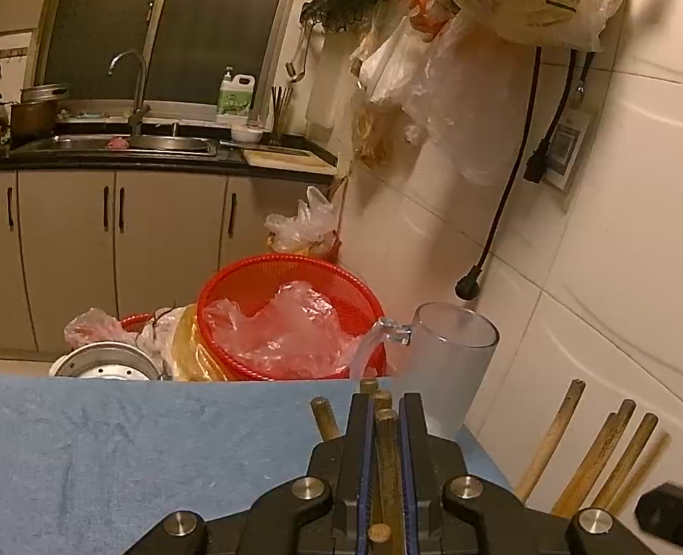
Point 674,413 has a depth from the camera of 29 centimeters.
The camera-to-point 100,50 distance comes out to 140 centimeters.
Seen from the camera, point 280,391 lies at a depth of 44 centimeters.
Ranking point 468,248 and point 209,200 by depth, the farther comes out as point 209,200.
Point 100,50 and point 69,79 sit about 19 centimeters from each other.
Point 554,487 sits 42 centimeters from the camera.
